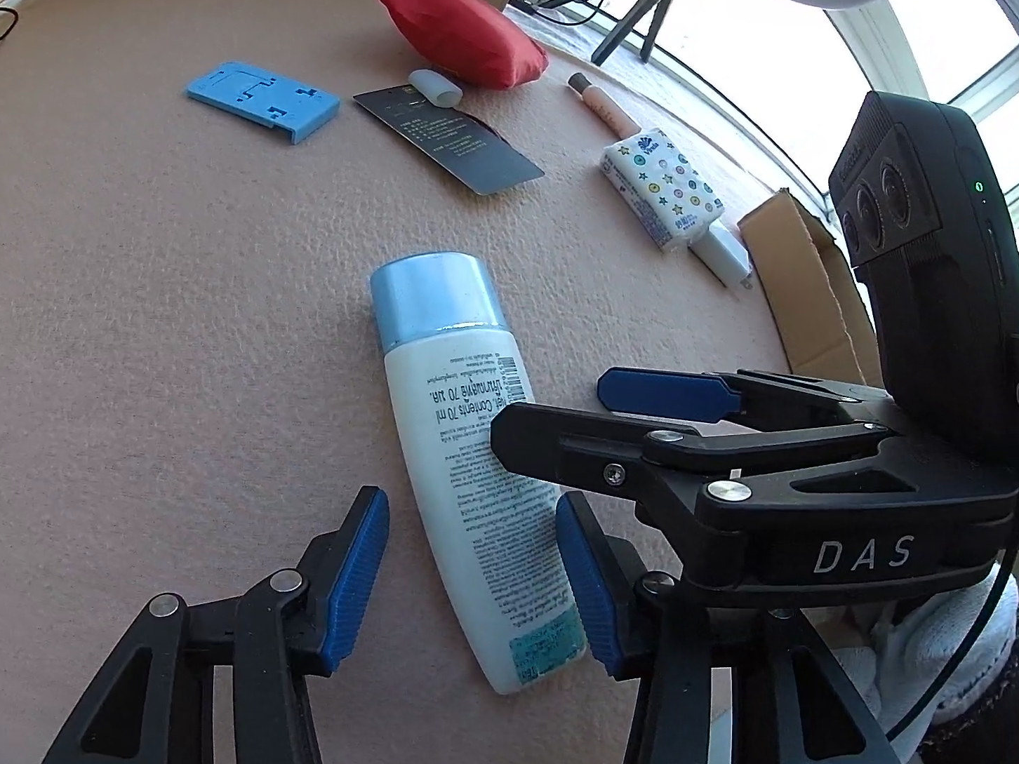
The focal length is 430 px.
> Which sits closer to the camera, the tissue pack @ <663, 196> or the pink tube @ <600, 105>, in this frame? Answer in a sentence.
Between the tissue pack @ <663, 196> and the pink tube @ <600, 105>, the one closer to the camera is the tissue pack.
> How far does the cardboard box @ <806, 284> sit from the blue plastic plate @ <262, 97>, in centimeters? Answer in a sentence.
The distance of the blue plastic plate @ <262, 97> from the cardboard box @ <806, 284> is about 38.8 centimeters.
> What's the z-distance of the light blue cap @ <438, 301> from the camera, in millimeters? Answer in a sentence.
From the lens, the light blue cap @ <438, 301> is about 124 millimeters away.
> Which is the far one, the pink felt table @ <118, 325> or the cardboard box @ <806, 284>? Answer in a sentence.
Of the pair the pink felt table @ <118, 325> and the cardboard box @ <806, 284>, the one farther out is the cardboard box.
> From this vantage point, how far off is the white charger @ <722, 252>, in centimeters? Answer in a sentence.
In this image, the depth of the white charger @ <722, 252> is roughly 25.3 centimeters.
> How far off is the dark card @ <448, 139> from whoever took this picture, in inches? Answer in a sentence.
Measured from the camera, the dark card @ <448, 139> is 7.4 inches away.
